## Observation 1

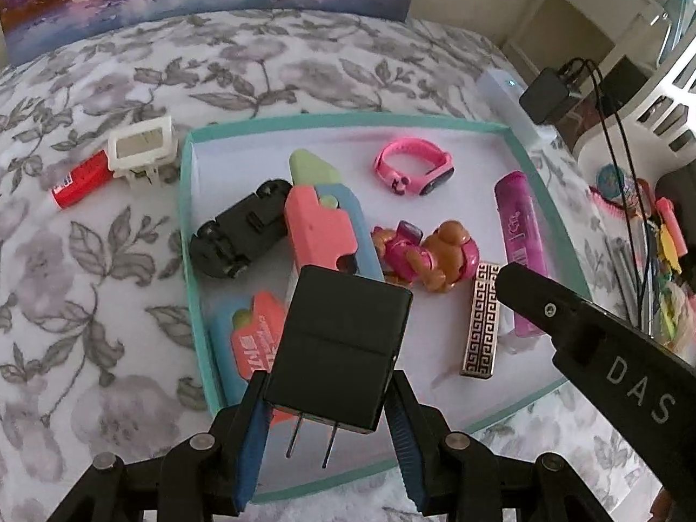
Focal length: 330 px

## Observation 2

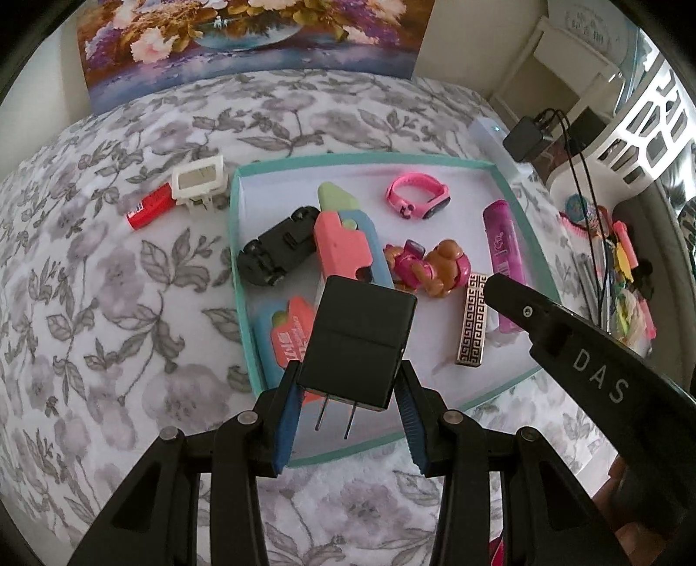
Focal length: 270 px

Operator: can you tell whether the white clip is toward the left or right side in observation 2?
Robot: Left.
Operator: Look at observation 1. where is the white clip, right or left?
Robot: Left.
